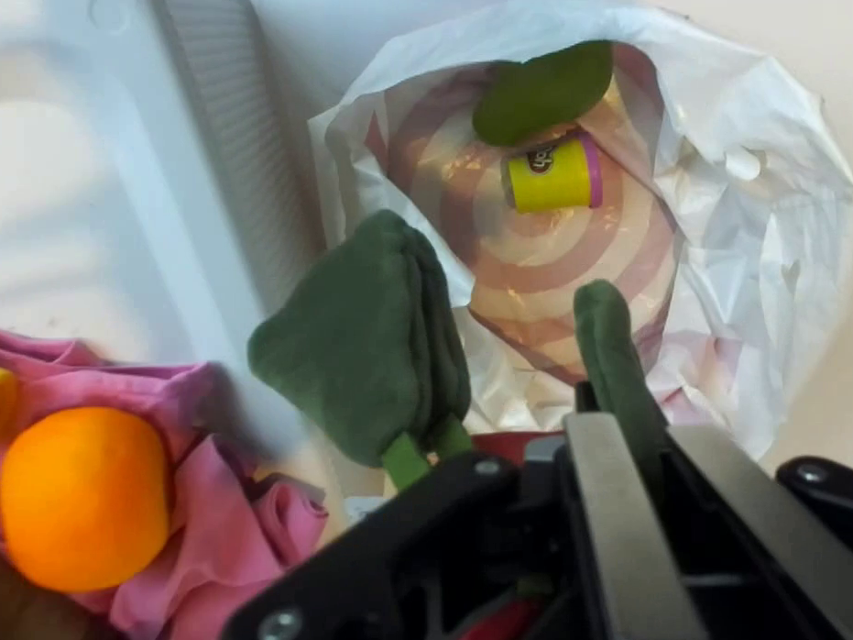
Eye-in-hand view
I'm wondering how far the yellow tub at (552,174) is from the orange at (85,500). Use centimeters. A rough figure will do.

30

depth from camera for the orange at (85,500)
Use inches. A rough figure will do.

10

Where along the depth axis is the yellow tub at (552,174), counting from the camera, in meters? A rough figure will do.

0.42

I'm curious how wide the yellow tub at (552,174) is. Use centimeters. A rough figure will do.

4

